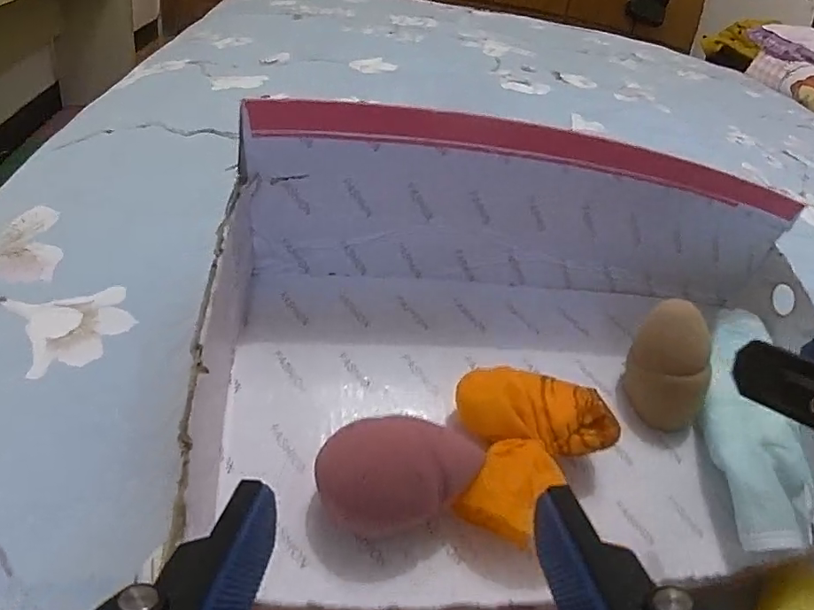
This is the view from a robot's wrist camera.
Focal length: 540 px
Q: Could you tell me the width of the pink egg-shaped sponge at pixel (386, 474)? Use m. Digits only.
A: 0.035
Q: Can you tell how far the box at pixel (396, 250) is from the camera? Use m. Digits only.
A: 0.249
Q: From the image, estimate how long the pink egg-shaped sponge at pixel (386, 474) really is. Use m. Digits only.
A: 0.051
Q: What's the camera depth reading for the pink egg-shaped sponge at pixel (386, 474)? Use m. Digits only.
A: 0.158
